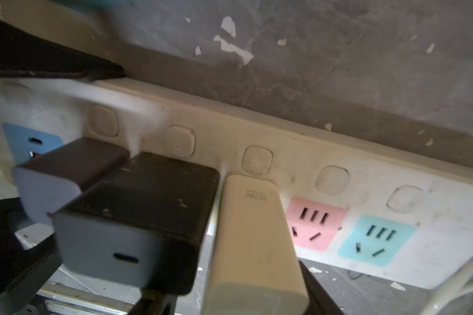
**Is the power strip @ (x=408, y=194) left or right of the gripper, and by how much?
A) left 94 millimeters
B) right 94 millimeters**
B

**What vertical offset, in the gripper frame, lies between the power strip @ (x=408, y=194) and the gripper's approach axis?
A) up 31 millimeters
B) down 31 millimeters**
A

**how far forward along the tool axis is the power strip @ (x=408, y=194) relative to the finger tips
A) 32 millimeters
B) 54 millimeters
C) 88 millimeters
D) 20 millimeters**
D

